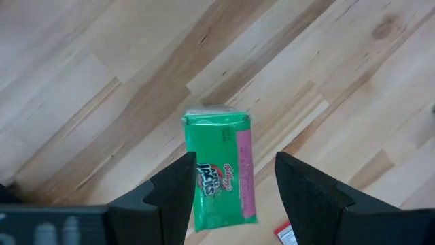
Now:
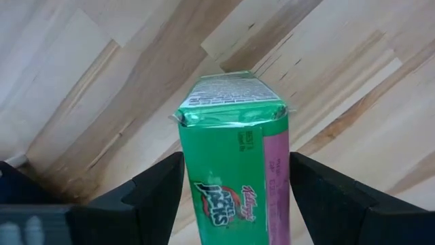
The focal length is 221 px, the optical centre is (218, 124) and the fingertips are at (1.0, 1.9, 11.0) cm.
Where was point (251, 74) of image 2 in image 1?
[225, 106]
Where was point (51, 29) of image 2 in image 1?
[64, 68]
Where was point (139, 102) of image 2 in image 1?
[132, 129]
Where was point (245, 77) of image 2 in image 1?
[221, 108]
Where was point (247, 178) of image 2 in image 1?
[227, 159]
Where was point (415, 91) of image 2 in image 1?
[342, 123]
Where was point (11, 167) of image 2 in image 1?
[2, 185]
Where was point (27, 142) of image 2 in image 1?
[19, 164]
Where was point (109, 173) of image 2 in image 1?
[96, 193]
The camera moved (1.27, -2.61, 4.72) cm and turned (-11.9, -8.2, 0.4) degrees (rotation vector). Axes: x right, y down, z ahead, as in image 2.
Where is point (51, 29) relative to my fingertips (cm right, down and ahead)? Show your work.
Match in image 1: (64, 68)
Lens distortion: small
Corrected for the turn = (64, 68) rotated by (11.9, 8.2, -0.4) degrees = (97, 24)
Parallax in x = 97 - 51 = 46 px
Pixels from centre = 97 - 218 = -121 px
Depth = (focal length · move right - pixels from centre · move ahead) / parallax = (221 · 1.27 - (-121) · 4.72) / 46 = (280.67 - (-571.12)) / 46 = 851.79 / 46 = 18.5 cm
Right of the camera ≈ -14.2 cm
Down from the camera ≈ -8.0 cm
From the fingertips = (right, down, depth) - fingertips = (-14.2, -8.0, 18.5) - (1.0, 1.9, 11.0) = (-15.2, -9.9, 7.5) cm
Between the fingers? no
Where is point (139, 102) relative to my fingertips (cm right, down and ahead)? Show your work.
Match in image 1: (132, 129)
Lens distortion: small
Corrected for the turn = (132, 129) rotated by (11.9, 8.2, -0.4) degrees = (166, 84)
Parallax in x = 166 - 139 = 27 px
Pixels from centre = 166 - 218 = -52 px
Depth = (focal length · move right - pixels from centre · move ahead) / parallax = (221 · 1.27 - (-52) · 4.72) / 27 = (280.67 - (-245.44)) / 27 = 526.11 / 27 = 19.5 cm
Right of the camera = (x - centre x) · depth / focal length = (139 - 218) · 19.5 / 221 = -7.0 cm
Down from the camera = (y - centre y) · depth / focal length = (102 - 124) · 19.5 / 221 = -1.9 cm
From the fingertips = (right, down, depth) - fingertips = (-7.0, -1.9, 19.5) - (1.0, 1.9, 11.0) = (-8.0, -3.8, 8.5) cm
Between the fingers? no
